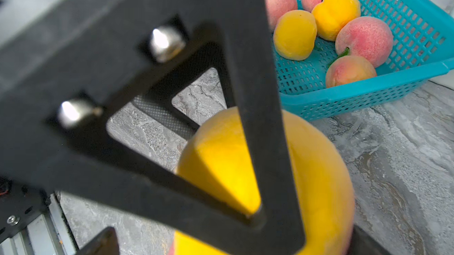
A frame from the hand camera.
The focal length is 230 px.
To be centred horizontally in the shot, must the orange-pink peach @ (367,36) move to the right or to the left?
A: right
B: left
B
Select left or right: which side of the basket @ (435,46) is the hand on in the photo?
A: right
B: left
B
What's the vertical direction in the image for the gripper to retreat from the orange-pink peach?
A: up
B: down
B
